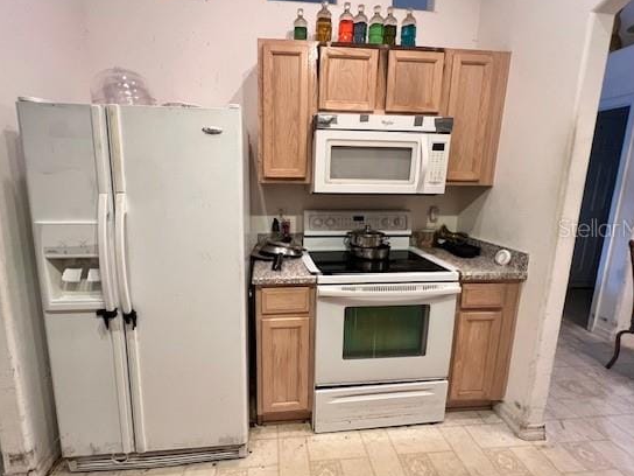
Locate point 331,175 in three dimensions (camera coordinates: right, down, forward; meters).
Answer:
(0.08, -0.37, 1.89)

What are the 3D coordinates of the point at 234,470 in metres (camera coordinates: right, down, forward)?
(-0.43, 1.18, 1.63)

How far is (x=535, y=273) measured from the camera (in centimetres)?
184

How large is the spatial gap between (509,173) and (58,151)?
2378 millimetres

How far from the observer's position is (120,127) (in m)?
1.25

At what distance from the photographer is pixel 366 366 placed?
186 cm

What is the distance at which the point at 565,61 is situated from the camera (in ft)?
5.38

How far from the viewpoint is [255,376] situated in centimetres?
193

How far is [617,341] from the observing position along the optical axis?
265 centimetres

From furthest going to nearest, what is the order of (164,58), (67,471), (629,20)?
(629,20), (164,58), (67,471)

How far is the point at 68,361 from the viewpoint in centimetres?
142

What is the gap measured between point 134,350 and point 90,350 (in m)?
0.20

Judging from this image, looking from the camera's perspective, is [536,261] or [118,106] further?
[536,261]

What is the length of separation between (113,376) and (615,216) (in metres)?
4.07

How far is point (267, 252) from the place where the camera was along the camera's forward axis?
1.98 meters

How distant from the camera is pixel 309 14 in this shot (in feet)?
6.93

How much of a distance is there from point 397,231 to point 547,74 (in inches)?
47.8

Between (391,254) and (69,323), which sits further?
(391,254)

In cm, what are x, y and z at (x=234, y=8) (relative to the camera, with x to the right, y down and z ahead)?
(-55, -152, 202)

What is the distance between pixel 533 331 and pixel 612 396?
3.57 ft

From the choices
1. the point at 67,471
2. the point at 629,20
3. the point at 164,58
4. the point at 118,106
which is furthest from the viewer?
the point at 629,20

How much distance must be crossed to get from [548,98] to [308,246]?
5.24ft

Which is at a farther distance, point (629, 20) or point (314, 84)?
point (629, 20)
